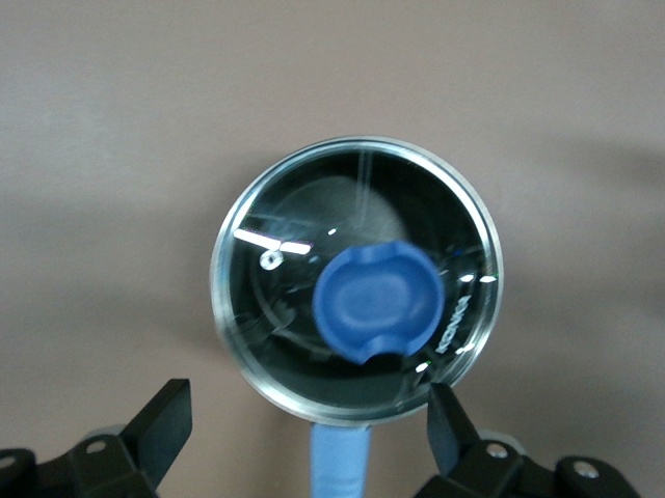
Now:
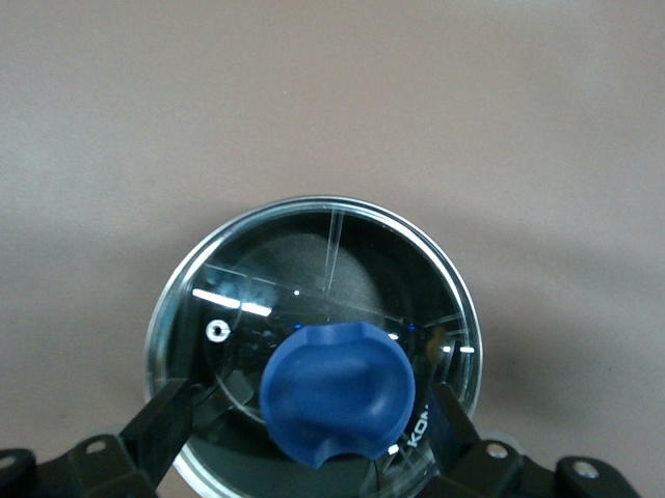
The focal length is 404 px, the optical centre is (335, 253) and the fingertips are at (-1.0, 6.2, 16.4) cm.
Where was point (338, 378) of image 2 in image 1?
[379, 289]
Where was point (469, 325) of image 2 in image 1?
[490, 255]
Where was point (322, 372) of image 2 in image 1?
[365, 285]
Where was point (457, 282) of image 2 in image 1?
[481, 214]
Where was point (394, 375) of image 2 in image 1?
[426, 285]
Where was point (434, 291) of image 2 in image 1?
[458, 223]
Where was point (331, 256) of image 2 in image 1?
[362, 194]
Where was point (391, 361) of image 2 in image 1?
[423, 274]
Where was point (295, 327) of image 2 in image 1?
[338, 251]
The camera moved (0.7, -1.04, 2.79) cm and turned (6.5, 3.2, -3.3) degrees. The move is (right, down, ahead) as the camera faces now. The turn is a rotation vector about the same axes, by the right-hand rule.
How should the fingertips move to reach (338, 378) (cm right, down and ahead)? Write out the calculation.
Match in image 1: (379, 289)
Lens distortion: small
With the camera's turn undone = (379, 289) rotated by (-6.5, -3.2, 3.3) degrees = (353, 337)
Disparity in y = 337 - 378 = -41 px
Pixels from centre = 337 - 253 = 84 px
Depth = (focal length * move down - pixels from centre * move ahead) / disparity = (404 * (-1.04) - 84 * 2.79) / (-41) = (-420.16 - 234.36) / (-41) = -654.52 / (-41) = 16.0 cm
Right of the camera = (x - centre x) * depth / focal length = (338 - 335) * 16.0 / 404 = 0.1 cm
Down from the camera = (y - centre y) * depth / focal length = (378 - 253) * 16.0 / 404 = 5.0 cm
From the fingertips = (right, down, depth) - fingertips = (0.1, 5.0, 16.0) - (-1.0, 6.2, 16.4) = (1.1, -1.2, -0.4) cm
If I closed now, would that point be between the fingertips? maybe
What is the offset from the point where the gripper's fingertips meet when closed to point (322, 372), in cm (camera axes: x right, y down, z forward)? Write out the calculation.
Match in image 1: (365, 285)
Lens distortion: small
With the camera's turn undone = (365, 285) rotated by (-6.5, -3.2, 3.3) degrees = (339, 333)
Disparity in y = 333 - 372 = -39 px
Pixels from centre = 333 - 253 = 80 px
Depth = (focal length * move down - pixels from centre * move ahead) / disparity = (404 * (-1.04) - 80 * 2.79) / (-39) = (-420.16 - 223.2) / (-39) = -643.36 / (-39) = 16.5 cm
Right of the camera = (x - centre x) * depth / focal length = (322 - 335) * 16.5 / 404 = -0.5 cm
Down from the camera = (y - centre y) * depth / focal length = (372 - 253) * 16.5 / 404 = 4.9 cm
From the fingertips = (right, down, depth) - fingertips = (-0.5, 4.9, 16.5) - (-1.0, 6.2, 16.4) = (0.5, -1.3, 0.1) cm
If I closed now, would that point be between the fingertips? maybe
